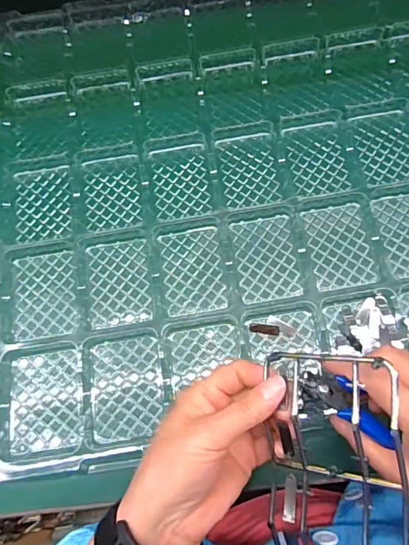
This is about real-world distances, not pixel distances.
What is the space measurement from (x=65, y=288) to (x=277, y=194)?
0.225m

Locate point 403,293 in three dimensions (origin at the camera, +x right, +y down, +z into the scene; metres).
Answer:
(0.186, 0.017, 0.407)

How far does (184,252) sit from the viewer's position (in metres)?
0.434

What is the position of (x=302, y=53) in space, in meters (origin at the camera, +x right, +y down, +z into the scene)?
(0.112, -0.251, 0.485)

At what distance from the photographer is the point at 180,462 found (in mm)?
277

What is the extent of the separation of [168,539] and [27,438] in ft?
0.592

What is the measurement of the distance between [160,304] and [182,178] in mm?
132

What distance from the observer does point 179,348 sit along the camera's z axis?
40.8cm

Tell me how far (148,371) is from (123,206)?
0.165 metres

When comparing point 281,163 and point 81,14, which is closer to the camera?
point 281,163

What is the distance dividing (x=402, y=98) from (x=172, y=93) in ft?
0.807

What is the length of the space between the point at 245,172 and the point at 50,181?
0.204 meters

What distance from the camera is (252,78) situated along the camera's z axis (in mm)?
480

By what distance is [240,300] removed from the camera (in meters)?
0.416

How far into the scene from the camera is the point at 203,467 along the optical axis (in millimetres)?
278

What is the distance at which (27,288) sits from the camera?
0.439 metres

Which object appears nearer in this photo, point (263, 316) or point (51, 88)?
point (263, 316)

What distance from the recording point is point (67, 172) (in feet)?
1.542

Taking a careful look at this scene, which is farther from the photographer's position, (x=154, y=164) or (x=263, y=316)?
(x=154, y=164)

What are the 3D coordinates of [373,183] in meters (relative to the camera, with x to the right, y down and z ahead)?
(0.171, -0.091, 0.434)

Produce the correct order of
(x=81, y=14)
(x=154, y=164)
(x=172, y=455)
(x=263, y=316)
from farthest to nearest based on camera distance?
(x=81, y=14) → (x=154, y=164) → (x=263, y=316) → (x=172, y=455)

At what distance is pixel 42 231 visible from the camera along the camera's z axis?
0.456 metres

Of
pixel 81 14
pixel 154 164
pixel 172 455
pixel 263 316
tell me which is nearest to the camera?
pixel 172 455
